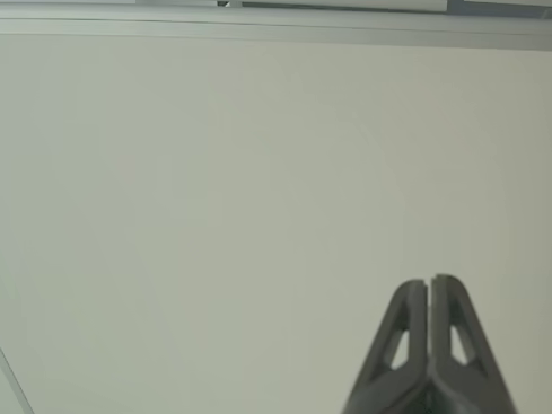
Of pixel (x=53, y=210) and pixel (x=455, y=106), the more distant from the viewpoint is pixel (x=53, y=210).
The depth of pixel (x=485, y=195) is 30 inches.
The distance from the camera to pixel (x=526, y=306) is 33 inches.
From pixel (x=455, y=106) to pixel (x=53, y=210) it is 24 inches.
The range from the camera to pixel (x=545, y=31) is 25 inches.
